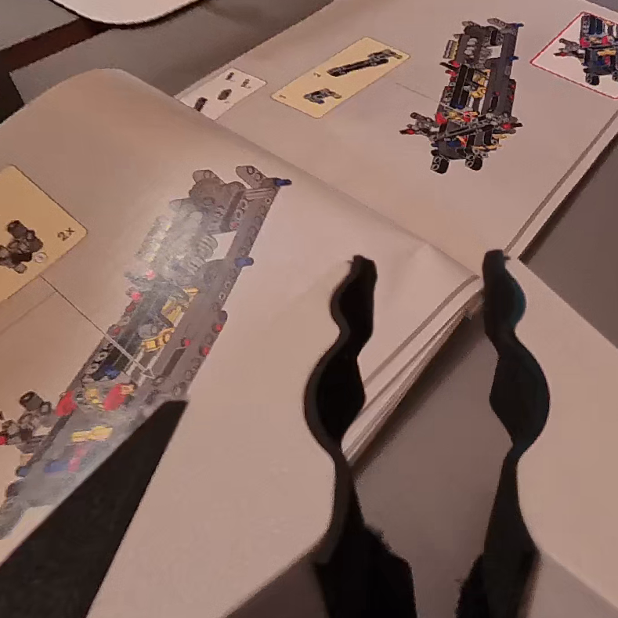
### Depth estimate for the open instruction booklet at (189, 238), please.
Approximately 26.1 cm.

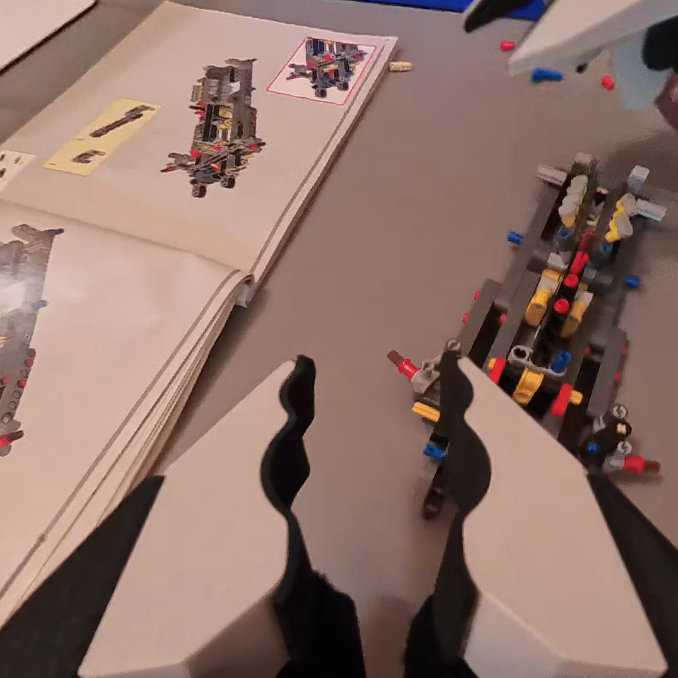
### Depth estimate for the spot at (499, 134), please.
Approximately 34.9 cm.

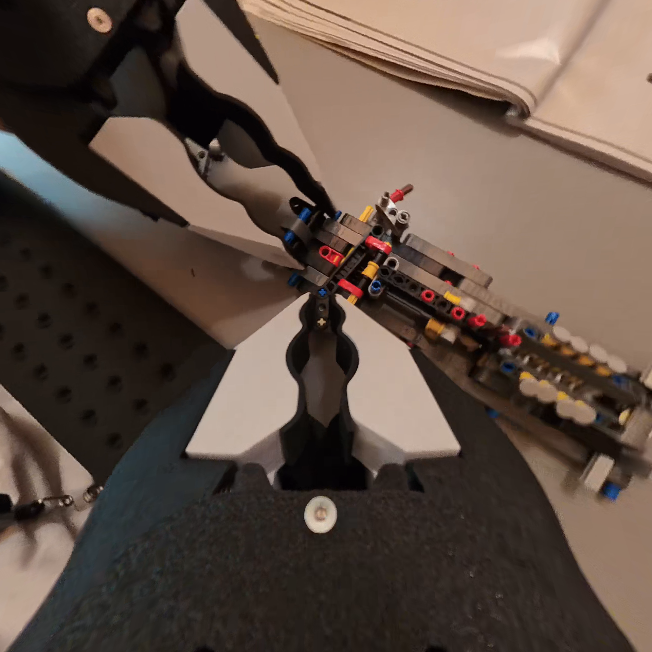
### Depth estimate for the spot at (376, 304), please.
Approximately 16.3 cm.

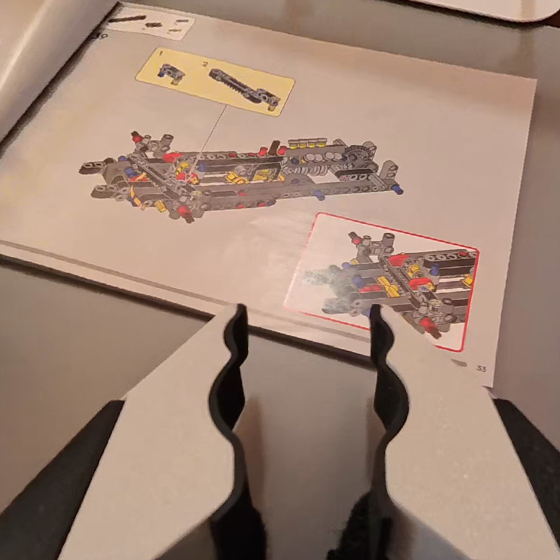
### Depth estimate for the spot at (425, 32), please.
Approximately 29.4 cm.

